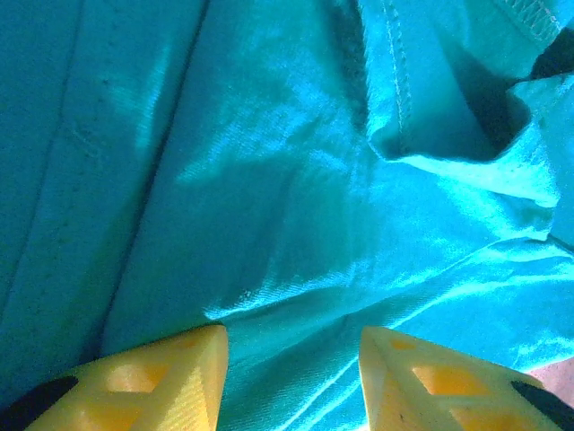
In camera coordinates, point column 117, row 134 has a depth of 6.6 centimeters.
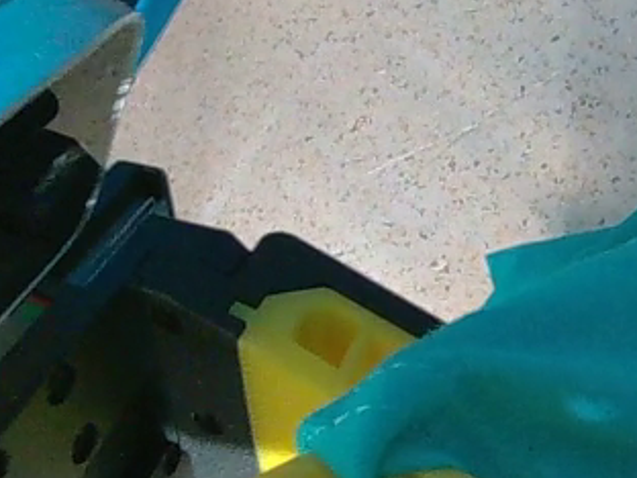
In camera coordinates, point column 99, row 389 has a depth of 13.0 centimeters.
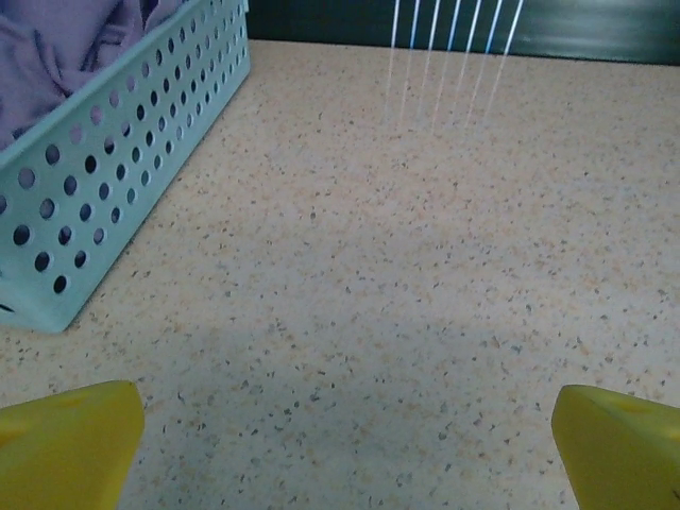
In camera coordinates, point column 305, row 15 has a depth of 39.8 centimeters.
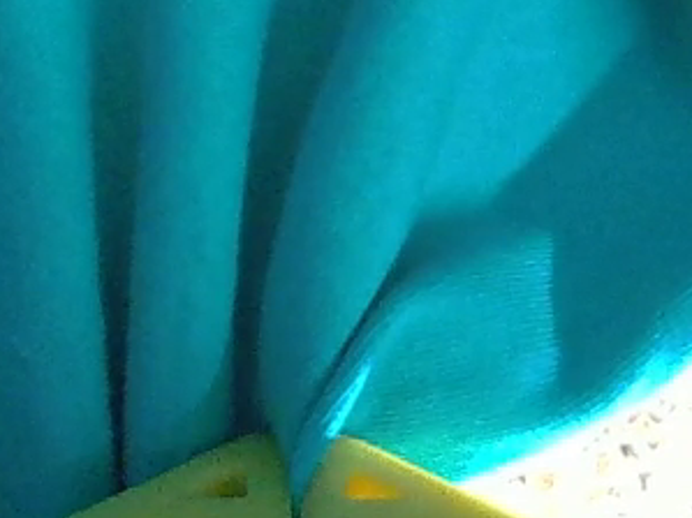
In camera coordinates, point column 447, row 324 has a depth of 9.9 centimeters.
